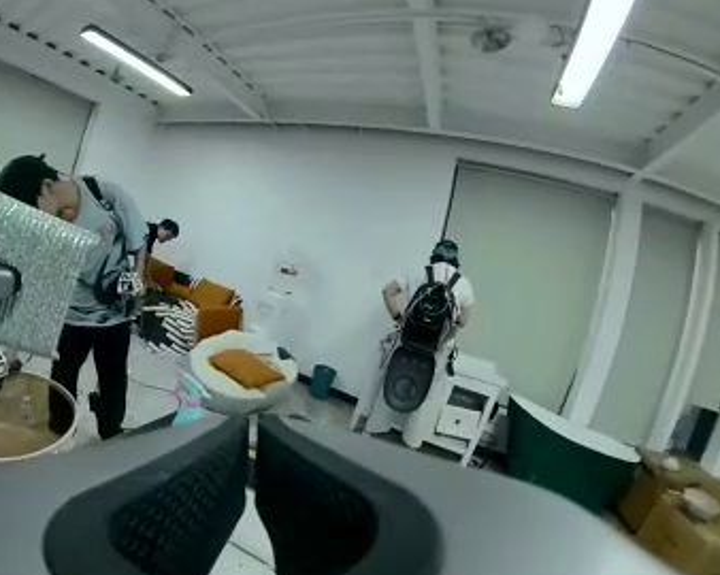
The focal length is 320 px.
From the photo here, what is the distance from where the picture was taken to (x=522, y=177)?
307.3 cm

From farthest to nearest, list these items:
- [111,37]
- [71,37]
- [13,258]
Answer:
[71,37] > [111,37] > [13,258]

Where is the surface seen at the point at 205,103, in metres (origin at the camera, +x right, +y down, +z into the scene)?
(-1.971, -2.527, 3.577)

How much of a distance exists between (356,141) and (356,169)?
322 millimetres

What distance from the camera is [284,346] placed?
3308mm

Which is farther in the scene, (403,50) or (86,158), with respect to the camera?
(86,158)

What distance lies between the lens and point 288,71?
8.652 feet

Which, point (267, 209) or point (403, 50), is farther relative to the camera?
point (267, 209)

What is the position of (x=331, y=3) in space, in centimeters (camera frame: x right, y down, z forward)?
(-6.6, -184.7, 167.6)

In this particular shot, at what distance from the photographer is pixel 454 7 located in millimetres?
1579

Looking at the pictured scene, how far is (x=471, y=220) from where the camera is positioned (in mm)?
3178

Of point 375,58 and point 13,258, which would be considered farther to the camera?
point 375,58

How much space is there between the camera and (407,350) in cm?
231.6

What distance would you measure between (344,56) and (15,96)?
12.495 ft

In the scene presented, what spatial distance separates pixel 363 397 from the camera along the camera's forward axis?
8.984 feet

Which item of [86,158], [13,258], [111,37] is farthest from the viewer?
[86,158]

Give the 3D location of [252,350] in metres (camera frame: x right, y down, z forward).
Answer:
(-0.954, 0.590, 2.799)

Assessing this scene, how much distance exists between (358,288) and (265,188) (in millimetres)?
1601

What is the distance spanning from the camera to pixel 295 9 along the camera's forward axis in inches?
69.07

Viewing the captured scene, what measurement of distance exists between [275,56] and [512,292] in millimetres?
3066

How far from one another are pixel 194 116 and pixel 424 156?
3084 mm

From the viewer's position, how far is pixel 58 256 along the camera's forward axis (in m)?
0.172

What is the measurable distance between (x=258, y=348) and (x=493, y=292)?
2.252m
